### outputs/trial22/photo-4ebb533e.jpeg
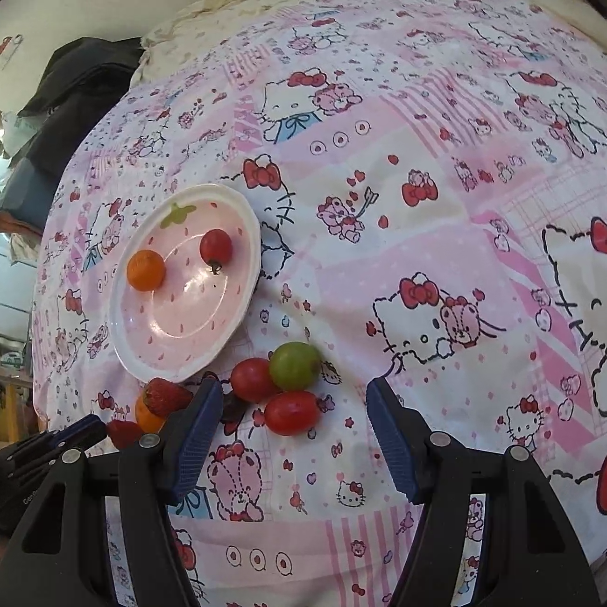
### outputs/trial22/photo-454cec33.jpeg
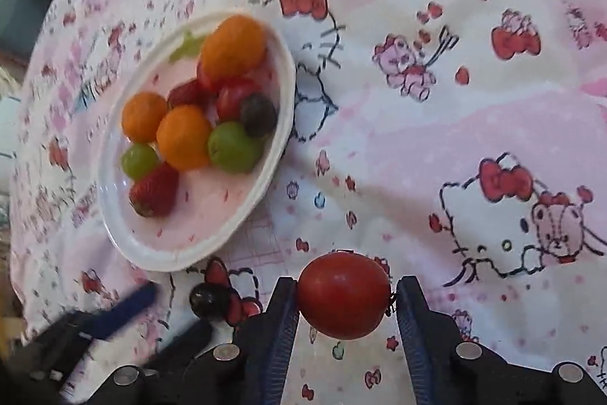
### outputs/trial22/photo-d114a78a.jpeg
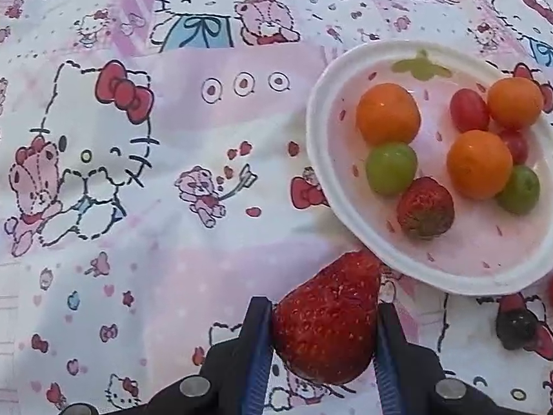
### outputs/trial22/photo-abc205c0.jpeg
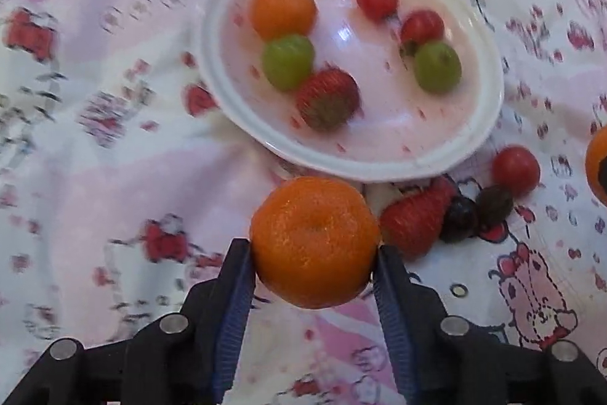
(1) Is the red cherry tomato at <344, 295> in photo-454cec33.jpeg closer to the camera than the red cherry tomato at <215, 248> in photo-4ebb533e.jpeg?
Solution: yes
